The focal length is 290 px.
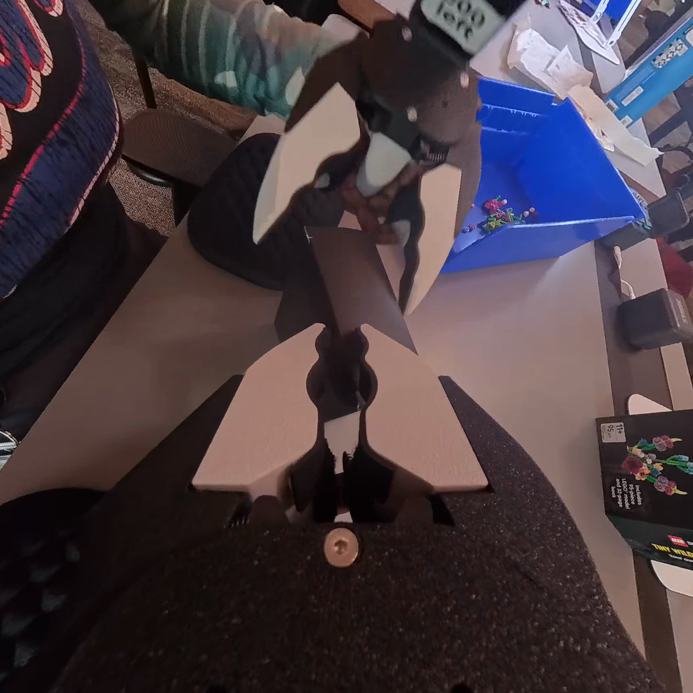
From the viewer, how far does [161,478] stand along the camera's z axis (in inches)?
2.54

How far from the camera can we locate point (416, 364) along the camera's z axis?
10.2cm

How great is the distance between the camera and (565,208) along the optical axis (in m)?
0.44

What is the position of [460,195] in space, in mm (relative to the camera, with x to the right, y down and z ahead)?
(69, -91, 176)

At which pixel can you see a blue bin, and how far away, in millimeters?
[555, 180], 448 millimeters

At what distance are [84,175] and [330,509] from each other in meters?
0.28

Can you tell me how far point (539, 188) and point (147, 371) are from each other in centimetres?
59.1

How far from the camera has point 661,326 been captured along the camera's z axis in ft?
1.35

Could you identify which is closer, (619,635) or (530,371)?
(619,635)

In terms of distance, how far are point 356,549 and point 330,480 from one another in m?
0.20

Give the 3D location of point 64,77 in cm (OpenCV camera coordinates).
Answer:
(-14.4, -13.7, 14.8)

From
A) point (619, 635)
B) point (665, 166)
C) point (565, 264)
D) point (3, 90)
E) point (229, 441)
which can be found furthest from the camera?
point (665, 166)

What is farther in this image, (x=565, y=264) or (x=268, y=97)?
(x=565, y=264)

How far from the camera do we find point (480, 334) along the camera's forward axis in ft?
1.16

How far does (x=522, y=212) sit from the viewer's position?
46.8 cm

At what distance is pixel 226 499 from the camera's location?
0.200 feet

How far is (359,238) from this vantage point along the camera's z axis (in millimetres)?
169

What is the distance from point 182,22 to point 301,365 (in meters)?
0.33
